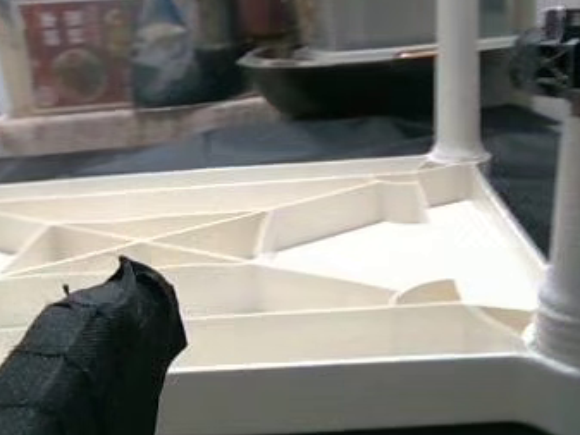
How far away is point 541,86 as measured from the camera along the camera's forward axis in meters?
0.251

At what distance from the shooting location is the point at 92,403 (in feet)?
0.248

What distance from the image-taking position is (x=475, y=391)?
264 mm

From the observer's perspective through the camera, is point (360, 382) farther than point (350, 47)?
No

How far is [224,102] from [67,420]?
3.683 ft

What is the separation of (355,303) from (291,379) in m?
0.072

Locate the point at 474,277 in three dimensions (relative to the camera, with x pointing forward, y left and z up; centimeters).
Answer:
(38.3, -10.2, -3.3)

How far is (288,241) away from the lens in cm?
47.8

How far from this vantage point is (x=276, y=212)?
0.483m

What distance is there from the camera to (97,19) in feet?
3.755

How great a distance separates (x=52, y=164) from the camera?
2.588ft

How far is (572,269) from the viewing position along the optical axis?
249 millimetres

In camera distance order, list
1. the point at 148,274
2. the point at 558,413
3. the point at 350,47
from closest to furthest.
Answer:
the point at 148,274 → the point at 558,413 → the point at 350,47

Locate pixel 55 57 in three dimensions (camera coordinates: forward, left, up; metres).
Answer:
(1.153, 0.369, 0.254)

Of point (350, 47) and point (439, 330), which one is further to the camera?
point (350, 47)

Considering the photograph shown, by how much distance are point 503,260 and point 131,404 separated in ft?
1.134

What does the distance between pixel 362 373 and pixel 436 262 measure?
16.1 centimetres

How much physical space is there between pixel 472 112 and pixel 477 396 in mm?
334

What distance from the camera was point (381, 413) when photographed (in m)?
0.270

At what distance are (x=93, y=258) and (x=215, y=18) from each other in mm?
865

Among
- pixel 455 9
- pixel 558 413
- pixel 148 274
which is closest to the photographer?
pixel 148 274

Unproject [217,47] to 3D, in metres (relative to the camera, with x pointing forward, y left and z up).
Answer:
(1.205, 0.121, 0.287)

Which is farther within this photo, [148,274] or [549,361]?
[549,361]
